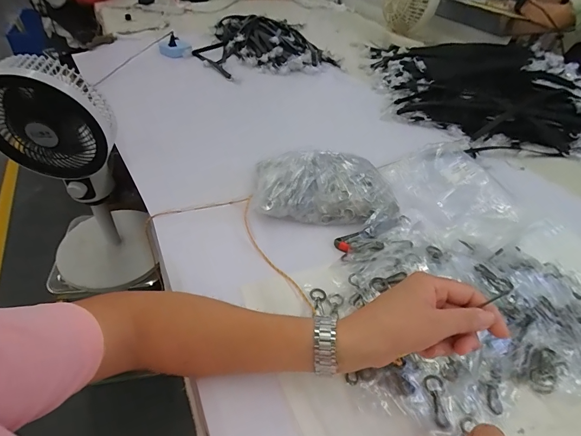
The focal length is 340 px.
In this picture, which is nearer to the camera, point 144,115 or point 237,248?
point 237,248

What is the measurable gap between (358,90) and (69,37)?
1.83m

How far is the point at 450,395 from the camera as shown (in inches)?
15.78

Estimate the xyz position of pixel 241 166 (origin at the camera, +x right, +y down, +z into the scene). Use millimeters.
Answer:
(-206, -212, 1395)

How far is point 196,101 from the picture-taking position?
1.14 meters

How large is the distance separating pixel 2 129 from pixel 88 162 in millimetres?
143

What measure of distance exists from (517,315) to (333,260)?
0.794 feet

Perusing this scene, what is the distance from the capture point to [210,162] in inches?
53.19

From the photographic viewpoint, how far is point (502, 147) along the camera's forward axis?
85.5 cm

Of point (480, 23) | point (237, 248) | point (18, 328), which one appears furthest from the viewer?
point (480, 23)

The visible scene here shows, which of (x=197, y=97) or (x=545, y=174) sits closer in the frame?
(x=545, y=174)

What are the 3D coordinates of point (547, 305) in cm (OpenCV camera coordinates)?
(33.2, 11.4, 48.2)

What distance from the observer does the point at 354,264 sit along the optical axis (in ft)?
1.70

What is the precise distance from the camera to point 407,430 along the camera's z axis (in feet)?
1.21

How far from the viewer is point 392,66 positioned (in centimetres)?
116.4

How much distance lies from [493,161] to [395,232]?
1.337ft

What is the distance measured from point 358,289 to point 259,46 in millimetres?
1102

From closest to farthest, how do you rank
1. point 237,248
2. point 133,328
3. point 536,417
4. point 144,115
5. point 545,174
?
point 133,328, point 536,417, point 237,248, point 545,174, point 144,115

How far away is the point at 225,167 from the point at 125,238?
1.941 ft

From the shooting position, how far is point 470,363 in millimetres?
421

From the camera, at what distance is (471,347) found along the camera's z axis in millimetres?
353

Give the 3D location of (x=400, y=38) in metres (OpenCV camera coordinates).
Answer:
(0.419, -0.695, 1.382)

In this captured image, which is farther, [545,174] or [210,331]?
[545,174]
